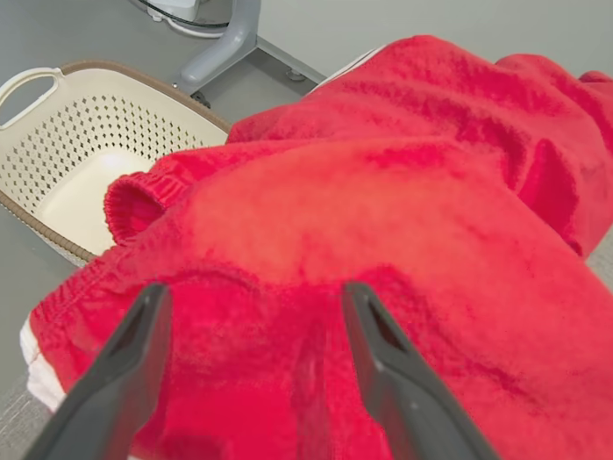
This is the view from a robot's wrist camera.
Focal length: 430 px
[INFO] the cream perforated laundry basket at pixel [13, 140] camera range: 17.7 in
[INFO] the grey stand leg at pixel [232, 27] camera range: 25.6 in
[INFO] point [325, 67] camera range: 26.3 in
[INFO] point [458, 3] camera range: 19.7 in
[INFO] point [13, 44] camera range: 25.7 in
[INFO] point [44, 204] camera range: 18.9 in
